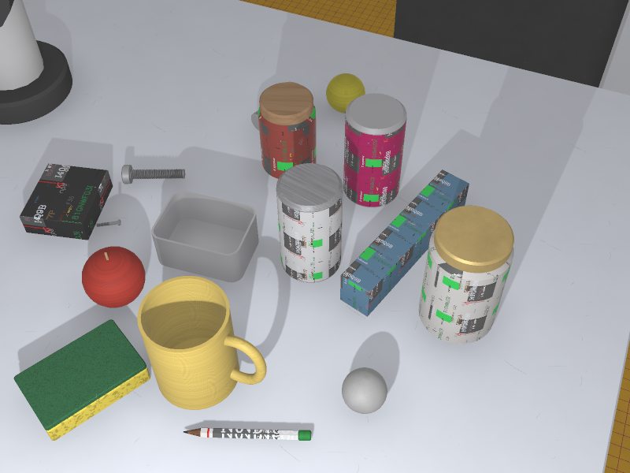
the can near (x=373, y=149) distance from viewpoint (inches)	32
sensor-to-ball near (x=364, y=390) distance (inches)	28
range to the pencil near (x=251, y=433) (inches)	28
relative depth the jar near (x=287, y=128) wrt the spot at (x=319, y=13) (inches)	-68
